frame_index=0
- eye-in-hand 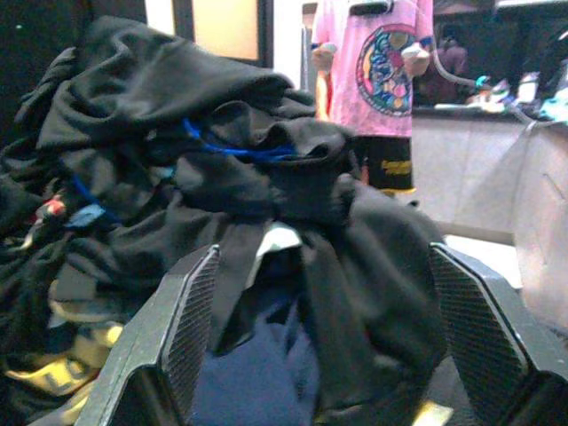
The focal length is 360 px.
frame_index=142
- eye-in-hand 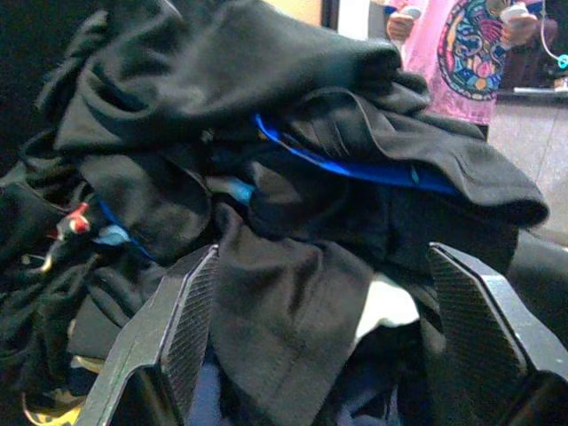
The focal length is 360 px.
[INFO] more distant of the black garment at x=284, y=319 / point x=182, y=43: point x=182, y=43
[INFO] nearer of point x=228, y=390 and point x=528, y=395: point x=528, y=395
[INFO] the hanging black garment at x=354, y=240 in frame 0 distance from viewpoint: 24.5 cm
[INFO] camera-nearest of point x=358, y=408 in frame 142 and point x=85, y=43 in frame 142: point x=358, y=408 in frame 142
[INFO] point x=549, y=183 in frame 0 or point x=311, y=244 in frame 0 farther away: point x=549, y=183 in frame 0
